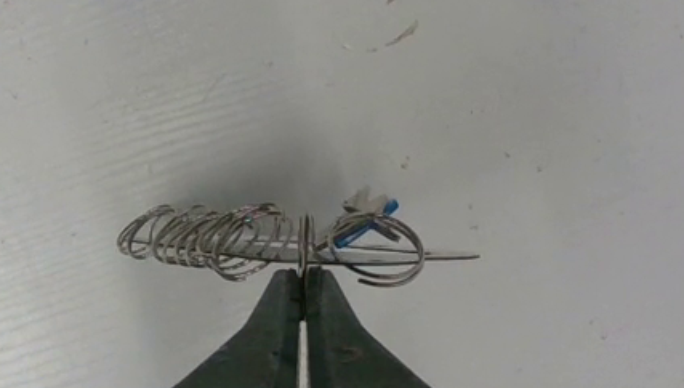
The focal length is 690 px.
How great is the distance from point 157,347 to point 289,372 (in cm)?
21.2

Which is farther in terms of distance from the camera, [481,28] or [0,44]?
[481,28]

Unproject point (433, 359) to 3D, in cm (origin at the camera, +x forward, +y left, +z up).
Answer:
(31.1, -4.0, -7.4)

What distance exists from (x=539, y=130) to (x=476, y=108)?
3.1cm

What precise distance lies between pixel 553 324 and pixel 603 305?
2.6 cm

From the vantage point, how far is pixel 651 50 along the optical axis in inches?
12.82

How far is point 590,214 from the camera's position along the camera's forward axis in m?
0.322

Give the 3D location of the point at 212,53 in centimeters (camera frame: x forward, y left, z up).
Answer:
(28.9, 5.5, 5.9)

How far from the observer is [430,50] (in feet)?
1.004

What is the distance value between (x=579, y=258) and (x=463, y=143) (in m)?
0.077

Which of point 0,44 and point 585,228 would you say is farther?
point 585,228

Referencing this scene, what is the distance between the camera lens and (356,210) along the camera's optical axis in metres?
0.299

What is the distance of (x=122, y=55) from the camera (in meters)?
0.282

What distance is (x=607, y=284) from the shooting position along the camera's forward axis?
0.325 metres

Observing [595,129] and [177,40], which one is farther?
[595,129]

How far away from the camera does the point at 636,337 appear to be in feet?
1.079

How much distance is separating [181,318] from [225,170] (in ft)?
0.213

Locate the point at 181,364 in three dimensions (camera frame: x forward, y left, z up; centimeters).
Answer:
(29.0, 6.8, -7.3)

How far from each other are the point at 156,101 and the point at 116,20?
37 mm

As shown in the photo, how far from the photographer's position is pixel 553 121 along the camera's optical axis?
0.318 m

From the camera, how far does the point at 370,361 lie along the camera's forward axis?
0.095m
